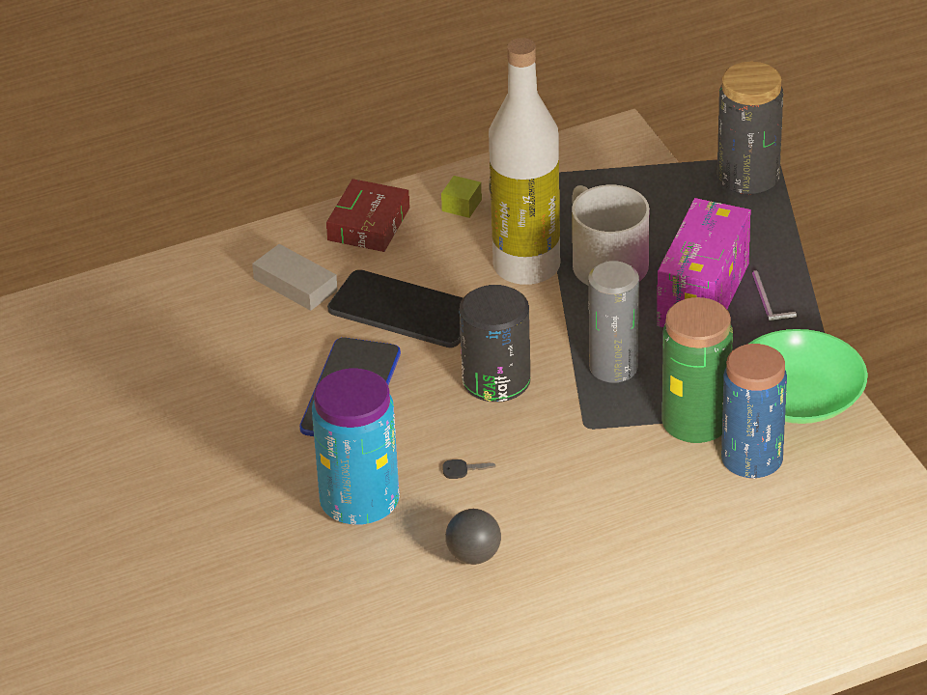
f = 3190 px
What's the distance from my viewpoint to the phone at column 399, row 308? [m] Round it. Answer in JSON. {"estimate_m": 3.5}
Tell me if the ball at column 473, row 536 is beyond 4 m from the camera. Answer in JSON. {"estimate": false}
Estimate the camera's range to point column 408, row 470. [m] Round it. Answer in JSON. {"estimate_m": 3.4}
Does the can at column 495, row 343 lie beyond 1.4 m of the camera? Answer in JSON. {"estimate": true}
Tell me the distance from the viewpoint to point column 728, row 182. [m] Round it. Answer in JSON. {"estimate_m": 3.7}
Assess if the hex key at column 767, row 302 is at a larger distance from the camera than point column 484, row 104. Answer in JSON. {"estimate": false}
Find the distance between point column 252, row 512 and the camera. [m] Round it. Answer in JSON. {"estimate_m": 3.3}
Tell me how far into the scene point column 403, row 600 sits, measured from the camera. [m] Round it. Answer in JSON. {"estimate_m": 3.2}
